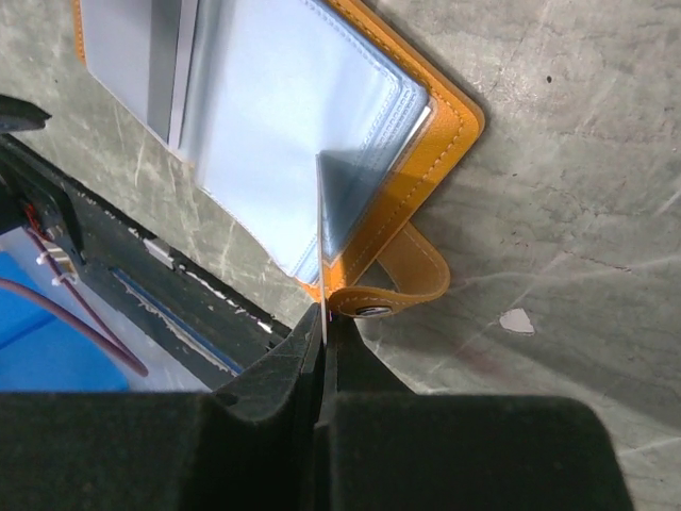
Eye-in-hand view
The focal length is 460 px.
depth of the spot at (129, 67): 17.5 centimetres.
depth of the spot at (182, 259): 26.8 centimetres.
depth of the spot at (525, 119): 10.1 centimetres.
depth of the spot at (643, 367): 11.2 centimetres.
